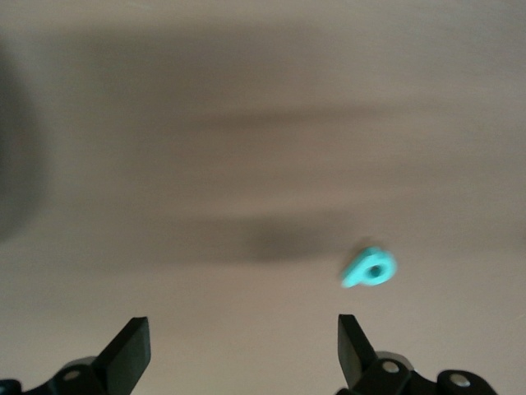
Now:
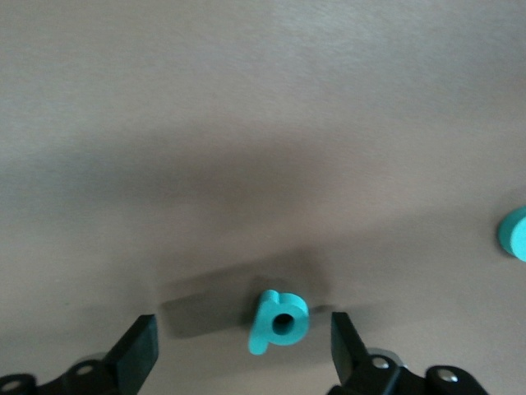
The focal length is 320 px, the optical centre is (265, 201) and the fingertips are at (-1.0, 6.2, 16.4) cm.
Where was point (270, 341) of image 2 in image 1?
[360, 281]
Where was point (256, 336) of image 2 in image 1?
[350, 277]
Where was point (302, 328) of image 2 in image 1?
[388, 275]
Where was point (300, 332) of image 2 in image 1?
[385, 277]
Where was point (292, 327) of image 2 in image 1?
[379, 275]
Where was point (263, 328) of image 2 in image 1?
[361, 272]
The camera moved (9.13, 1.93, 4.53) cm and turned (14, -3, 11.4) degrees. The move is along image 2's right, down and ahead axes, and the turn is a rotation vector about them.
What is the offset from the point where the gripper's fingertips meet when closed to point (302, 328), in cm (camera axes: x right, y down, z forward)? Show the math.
In image 1: (388, 275)
Lens distortion: small
Without the rotation = (388, 275) rotated by (-14, 3, -11.4) degrees = (441, 335)
Shift in x = 441 - 302 = 139 px
Pixels from centre = 441 - 265 = 176 px
Depth = (focal length · move right - pixels from centre · move ahead) / shift = (320 · 9.13 - 176 · 4.53) / 139 = (2921.6 - 797.28) / 139 = 2124.32 / 139 = 15.3 cm
Right of the camera = (x - centre x) · depth / focal length = (302 - 265) · 15.3 / 320 = 1.8 cm
Down from the camera = (y - centre y) · depth / focal length = (328 - 201) · 15.3 / 320 = 6.1 cm
Offset = (right, down, depth) - fingertips = (1.8, 6.1, 15.3) - (-1.0, 6.2, 16.4) = (2.8, -0.1, -1.1) cm
Between the fingers? maybe
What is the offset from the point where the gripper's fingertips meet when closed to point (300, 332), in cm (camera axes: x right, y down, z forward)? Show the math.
In image 1: (385, 277)
Lens distortion: small
Without the rotation = (385, 277) rotated by (-14, 3, -11.4) degrees = (438, 338)
Shift in x = 438 - 300 = 138 px
Pixels from centre = 438 - 265 = 173 px
Depth = (focal length · move right - pixels from centre · move ahead) / shift = (320 · 9.13 - 173 · 4.53) / 138 = (2921.6 - 783.69) / 138 = 2137.91 / 138 = 15.5 cm
Right of the camera = (x - centre x) · depth / focal length = (300 - 265) · 15.5 / 320 = 1.7 cm
Down from the camera = (y - centre y) · depth / focal length = (332 - 201) · 15.5 / 320 = 6.3 cm
Offset = (right, down, depth) - fingertips = (1.7, 6.3, 15.5) - (-1.0, 6.2, 16.4) = (2.7, 0.1, -0.9) cm
Between the fingers? maybe
